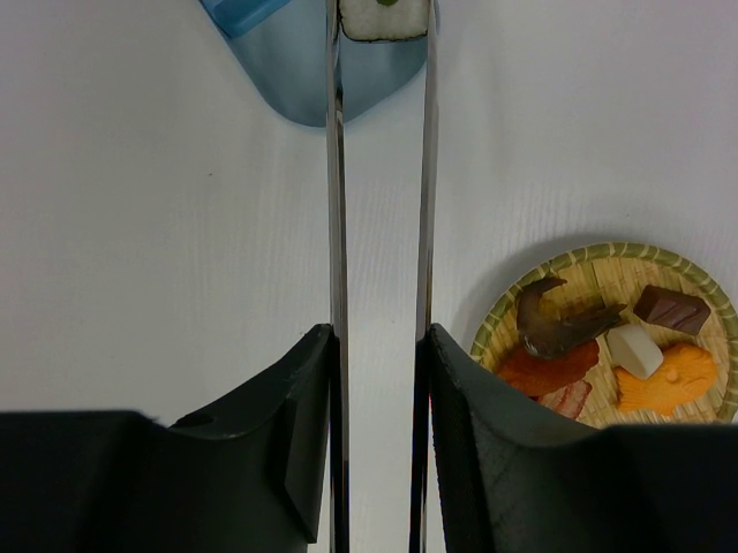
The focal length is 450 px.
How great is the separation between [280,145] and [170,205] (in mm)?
78

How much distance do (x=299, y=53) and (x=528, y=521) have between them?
0.866 feet

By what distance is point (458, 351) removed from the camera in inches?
4.62

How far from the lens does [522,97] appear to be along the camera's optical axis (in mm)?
268

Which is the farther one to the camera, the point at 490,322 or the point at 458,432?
the point at 490,322

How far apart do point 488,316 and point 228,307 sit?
16.4 centimetres

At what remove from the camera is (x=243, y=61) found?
25.4 cm

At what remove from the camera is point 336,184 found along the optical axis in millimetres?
275

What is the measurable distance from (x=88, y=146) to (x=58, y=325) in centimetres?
11.8

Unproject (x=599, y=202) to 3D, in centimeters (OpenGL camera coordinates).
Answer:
(14.1, 4.7, -28.1)

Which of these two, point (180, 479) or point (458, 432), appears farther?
point (458, 432)

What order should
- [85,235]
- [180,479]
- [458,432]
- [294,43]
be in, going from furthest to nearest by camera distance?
1. [85,235]
2. [294,43]
3. [458,432]
4. [180,479]

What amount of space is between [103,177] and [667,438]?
1.029 feet

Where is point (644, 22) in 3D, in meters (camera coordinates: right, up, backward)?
(0.157, 0.149, -0.260)

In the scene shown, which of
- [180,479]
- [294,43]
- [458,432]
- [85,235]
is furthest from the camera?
[85,235]

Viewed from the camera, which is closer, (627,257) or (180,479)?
(180,479)

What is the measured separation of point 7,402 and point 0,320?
0.190 feet

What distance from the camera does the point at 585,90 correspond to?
267 mm

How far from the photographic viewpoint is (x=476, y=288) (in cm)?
29.0

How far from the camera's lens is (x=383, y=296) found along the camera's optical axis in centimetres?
29.1

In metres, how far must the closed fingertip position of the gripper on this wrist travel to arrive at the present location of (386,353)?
0.15

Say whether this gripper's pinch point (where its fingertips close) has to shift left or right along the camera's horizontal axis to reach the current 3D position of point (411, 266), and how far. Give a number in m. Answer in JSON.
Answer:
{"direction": "right", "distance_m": 0.022}

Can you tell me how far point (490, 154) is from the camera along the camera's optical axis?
0.899 ft

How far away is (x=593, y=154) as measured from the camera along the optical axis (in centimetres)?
27.5

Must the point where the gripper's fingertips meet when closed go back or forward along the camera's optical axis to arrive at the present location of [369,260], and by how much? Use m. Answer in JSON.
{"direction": "forward", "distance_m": 0.137}

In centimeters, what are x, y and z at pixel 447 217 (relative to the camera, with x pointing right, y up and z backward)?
(4.5, 3.7, -28.1)

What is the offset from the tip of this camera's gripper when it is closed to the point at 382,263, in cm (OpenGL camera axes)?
(0.4, 2.8, -13.7)
